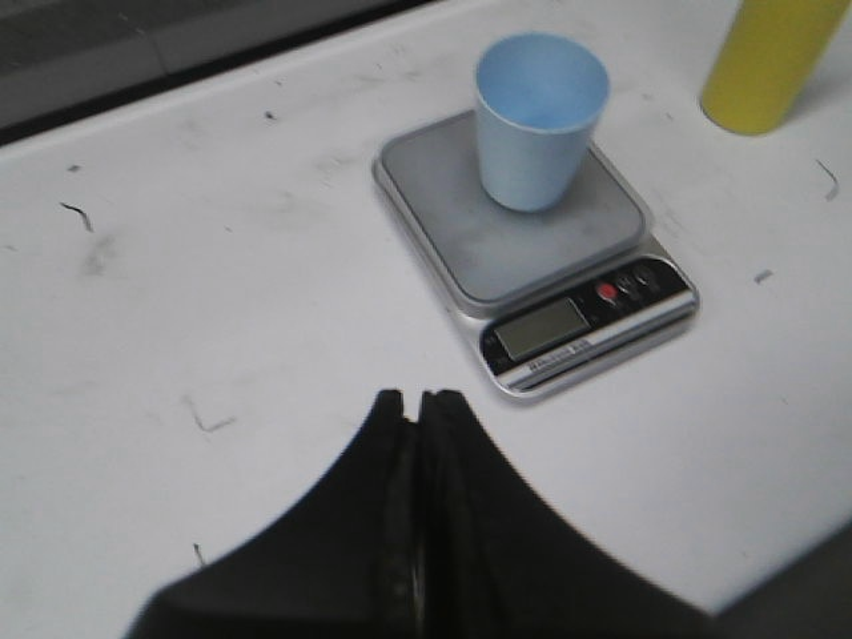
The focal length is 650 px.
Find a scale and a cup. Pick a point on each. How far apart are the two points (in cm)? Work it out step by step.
Scale: pixel (557, 293), depth ≈ 40.7 cm
Cup: pixel (542, 87), depth ≈ 39.9 cm
Gap in the image plane ≈ 12.6 cm
Depth gap = 40.7 − 39.9 = 0.8 cm
Total distance = √(gap in the image plane² + depth gap²) = √(12.6² + 0.8²) = 12.6 cm
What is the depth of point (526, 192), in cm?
39.7
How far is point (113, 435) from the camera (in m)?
0.38
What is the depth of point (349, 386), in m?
0.40
